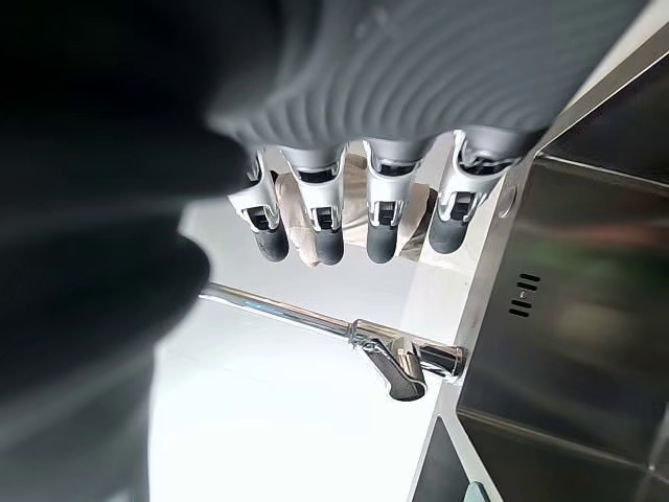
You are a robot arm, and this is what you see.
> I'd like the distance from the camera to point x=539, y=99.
64 mm.
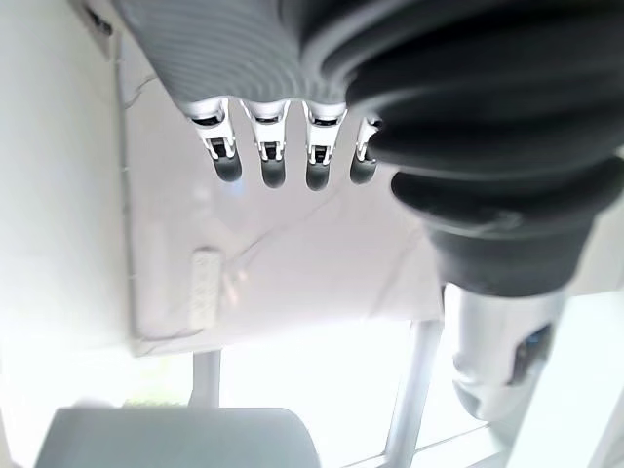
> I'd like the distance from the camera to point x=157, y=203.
713 mm.
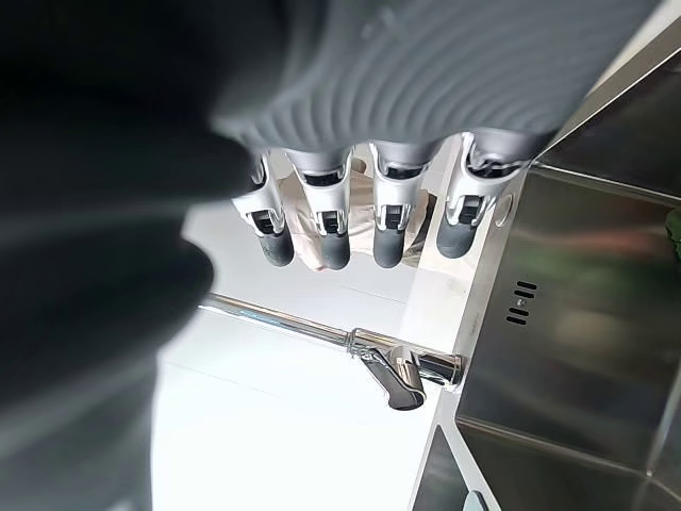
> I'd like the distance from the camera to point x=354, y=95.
61 mm.
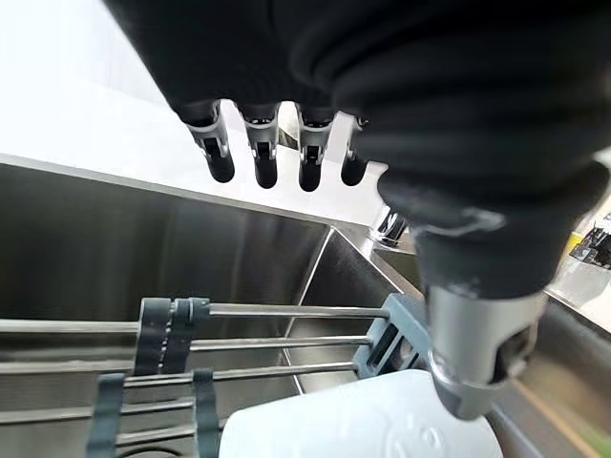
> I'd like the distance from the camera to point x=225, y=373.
208 mm.
